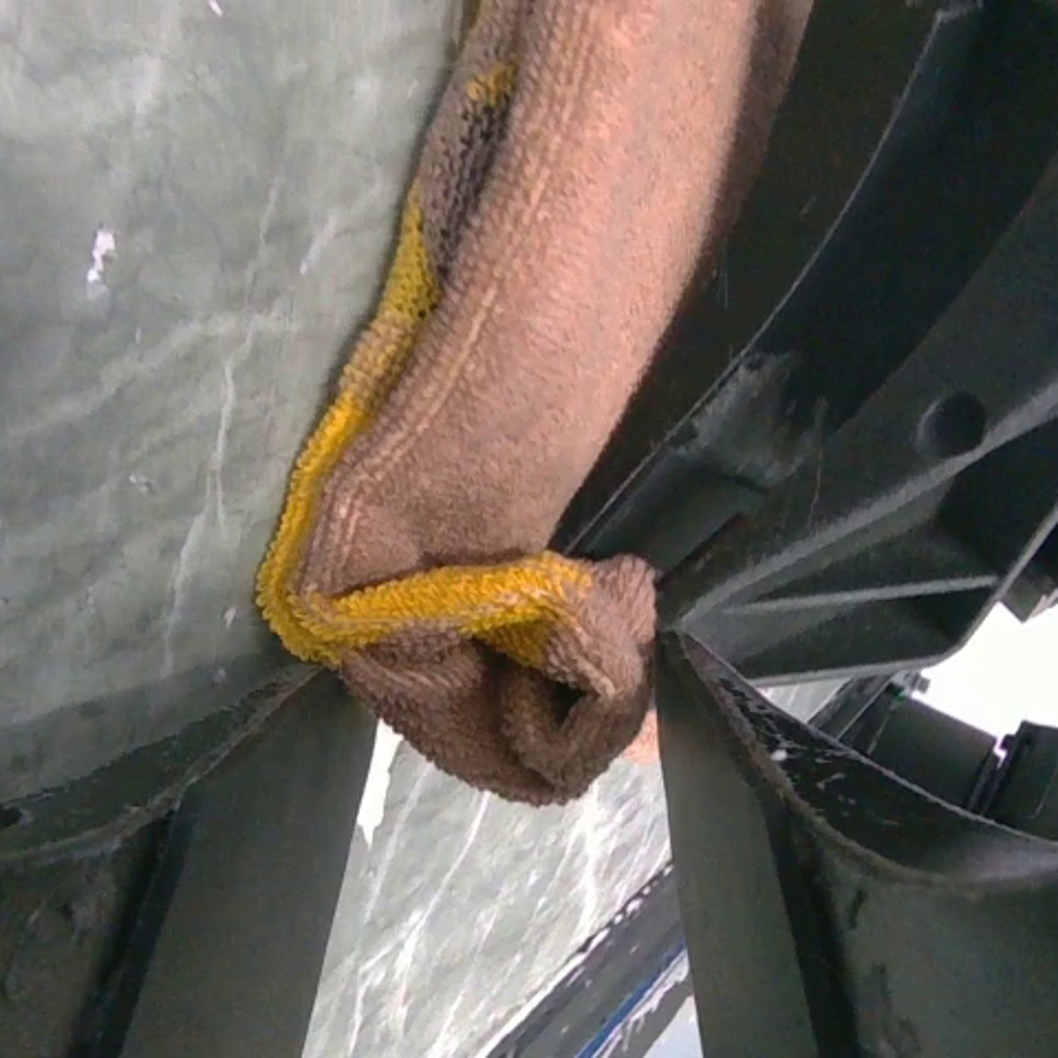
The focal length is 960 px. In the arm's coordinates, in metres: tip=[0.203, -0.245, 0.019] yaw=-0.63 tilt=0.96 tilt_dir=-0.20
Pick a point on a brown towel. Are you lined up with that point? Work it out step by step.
Brown towel: pixel (594, 148)
Going straight down, the gripper lands at: (502, 646)
Offset right in the picture ≈ 0.014 m
Offset up in the picture ≈ 0.072 m
Picture right, in the arm's axes = (cos(yaw), sin(yaw)) = (cos(-0.63), sin(-0.63)) = (0.808, -0.589)
Picture up, in the arm's axes = (-sin(yaw), cos(yaw)) = (0.589, 0.808)
Move = offset right × picture right + offset up × picture up = 0.014 × (0.808, -0.589) + 0.072 × (0.589, 0.808) = (0.054, 0.050) m
New position = tip + move = (0.203, -0.245) + (0.054, 0.050) = (0.257, -0.195) m
Distance to move = √(0.054² + 0.050²) = 0.074 m
Lined up (within 0.02 m)? 0.074 ≥ 0.02, so no
